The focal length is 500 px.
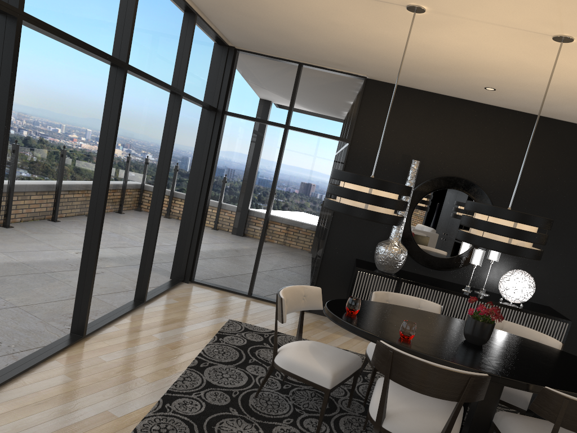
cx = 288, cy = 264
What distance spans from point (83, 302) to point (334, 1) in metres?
2.78

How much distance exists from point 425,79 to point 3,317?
4.18 metres

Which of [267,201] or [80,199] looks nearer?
[80,199]

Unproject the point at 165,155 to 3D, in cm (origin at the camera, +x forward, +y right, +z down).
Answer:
(460, -114, -101)

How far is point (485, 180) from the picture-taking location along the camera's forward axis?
547 cm

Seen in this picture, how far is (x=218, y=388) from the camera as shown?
11.5 feet

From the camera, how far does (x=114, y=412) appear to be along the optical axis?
295 centimetres

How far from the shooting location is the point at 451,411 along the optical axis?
9.84 feet

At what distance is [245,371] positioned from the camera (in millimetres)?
3873

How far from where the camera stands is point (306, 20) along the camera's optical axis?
152 inches

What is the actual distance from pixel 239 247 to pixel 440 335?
3.12 metres

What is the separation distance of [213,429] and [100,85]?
232cm

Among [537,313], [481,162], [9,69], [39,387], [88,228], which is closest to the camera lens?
[9,69]

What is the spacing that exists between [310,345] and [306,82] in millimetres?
3259

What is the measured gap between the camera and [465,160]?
215 inches

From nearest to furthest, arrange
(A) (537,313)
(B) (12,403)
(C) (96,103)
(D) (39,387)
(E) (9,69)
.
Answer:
(E) (9,69) → (B) (12,403) → (D) (39,387) → (C) (96,103) → (A) (537,313)

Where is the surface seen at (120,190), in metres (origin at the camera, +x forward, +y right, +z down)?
(3.92, -1.32, -0.58)

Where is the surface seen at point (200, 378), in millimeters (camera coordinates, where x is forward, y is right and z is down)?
(3602, -634, 828)

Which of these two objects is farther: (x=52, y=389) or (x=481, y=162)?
(x=481, y=162)

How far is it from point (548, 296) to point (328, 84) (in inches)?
135

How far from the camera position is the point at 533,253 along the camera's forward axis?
301 cm

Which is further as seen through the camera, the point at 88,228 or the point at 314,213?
the point at 314,213

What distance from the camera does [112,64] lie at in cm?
334
